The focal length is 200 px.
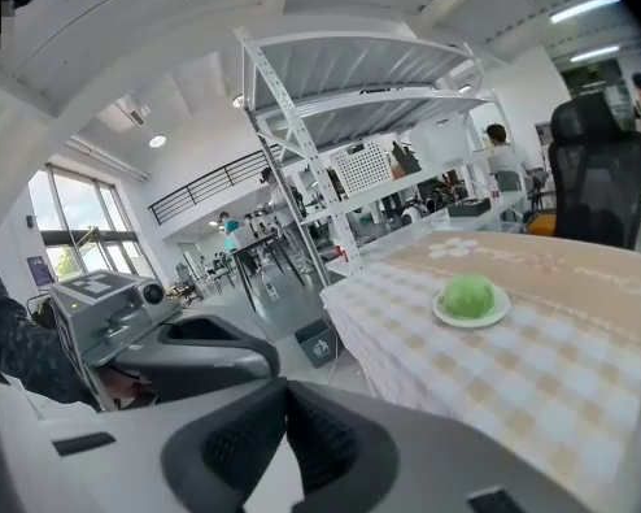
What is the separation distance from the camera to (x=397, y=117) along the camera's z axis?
129.9cm

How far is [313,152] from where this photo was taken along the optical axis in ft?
2.426

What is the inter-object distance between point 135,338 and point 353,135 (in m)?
1.665

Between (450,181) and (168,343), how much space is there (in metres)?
5.984

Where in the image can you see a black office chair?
[594,168]

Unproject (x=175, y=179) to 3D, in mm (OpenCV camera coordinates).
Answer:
(-4458, -2584, 5091)

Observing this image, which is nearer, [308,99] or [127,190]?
[308,99]

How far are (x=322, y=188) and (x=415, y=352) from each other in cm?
64.2

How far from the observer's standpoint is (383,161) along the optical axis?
849 mm

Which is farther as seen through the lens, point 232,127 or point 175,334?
point 232,127

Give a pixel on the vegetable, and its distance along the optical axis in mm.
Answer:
[470, 295], 320 mm

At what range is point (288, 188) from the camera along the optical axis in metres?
1.282

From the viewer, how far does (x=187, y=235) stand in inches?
219.25

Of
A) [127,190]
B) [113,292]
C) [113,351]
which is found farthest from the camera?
[127,190]

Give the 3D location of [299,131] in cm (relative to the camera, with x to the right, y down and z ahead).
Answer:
(-7.0, -49.0, 71.5)

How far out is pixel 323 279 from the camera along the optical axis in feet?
4.653

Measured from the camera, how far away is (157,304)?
128 millimetres

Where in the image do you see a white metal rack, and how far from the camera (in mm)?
(313, 124), 857 mm

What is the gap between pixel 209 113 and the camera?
4.700m

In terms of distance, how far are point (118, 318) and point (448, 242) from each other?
88.3 centimetres
